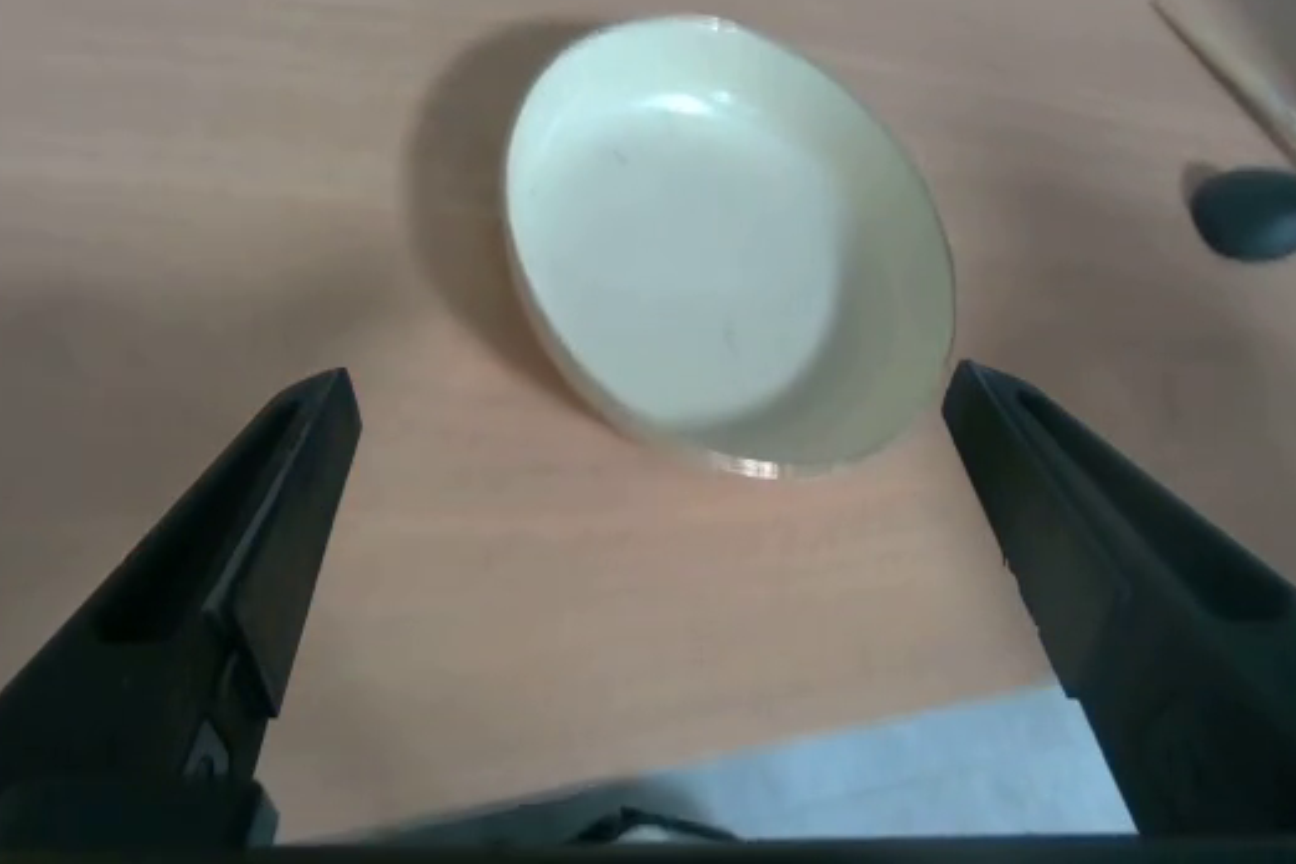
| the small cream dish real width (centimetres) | 13.8 |
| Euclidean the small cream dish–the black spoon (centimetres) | 25.3 |
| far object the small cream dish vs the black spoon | black spoon |
